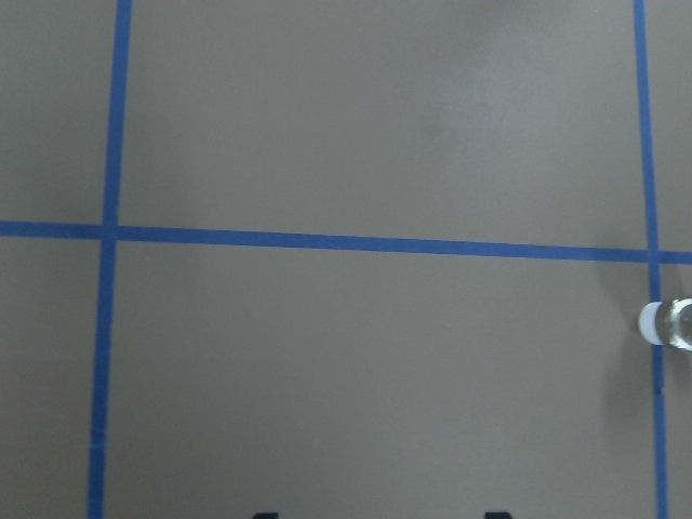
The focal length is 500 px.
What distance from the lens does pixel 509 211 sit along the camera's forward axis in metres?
0.38

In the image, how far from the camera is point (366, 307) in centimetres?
35.7

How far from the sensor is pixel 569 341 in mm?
376

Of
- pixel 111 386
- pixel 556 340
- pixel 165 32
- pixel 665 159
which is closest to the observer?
pixel 111 386

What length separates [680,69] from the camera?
0.41m

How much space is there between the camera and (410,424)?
1.163ft

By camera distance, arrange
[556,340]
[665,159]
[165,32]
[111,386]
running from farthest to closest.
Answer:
[665,159] → [556,340] → [165,32] → [111,386]

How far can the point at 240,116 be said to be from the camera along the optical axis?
0.35 m

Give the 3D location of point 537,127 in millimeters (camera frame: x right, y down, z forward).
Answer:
(148, -104, 386)

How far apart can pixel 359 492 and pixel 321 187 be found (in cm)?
21.4

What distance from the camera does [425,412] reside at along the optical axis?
357mm

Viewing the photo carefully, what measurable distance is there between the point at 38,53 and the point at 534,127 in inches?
14.12

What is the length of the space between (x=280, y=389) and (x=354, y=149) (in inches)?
6.99

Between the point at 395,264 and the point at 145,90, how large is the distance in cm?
21.2

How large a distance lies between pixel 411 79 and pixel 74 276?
0.27 metres

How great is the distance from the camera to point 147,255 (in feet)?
1.11

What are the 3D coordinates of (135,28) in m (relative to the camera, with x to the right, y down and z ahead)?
(-0.146, -0.163, 0.349)

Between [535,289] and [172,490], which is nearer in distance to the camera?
[172,490]

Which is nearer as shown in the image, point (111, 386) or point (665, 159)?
point (111, 386)

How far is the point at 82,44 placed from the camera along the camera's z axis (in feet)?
1.12

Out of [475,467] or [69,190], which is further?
[475,467]

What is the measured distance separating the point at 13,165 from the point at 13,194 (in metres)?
0.02

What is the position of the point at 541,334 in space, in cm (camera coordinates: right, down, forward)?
(14.5, 5.4, 37.3)
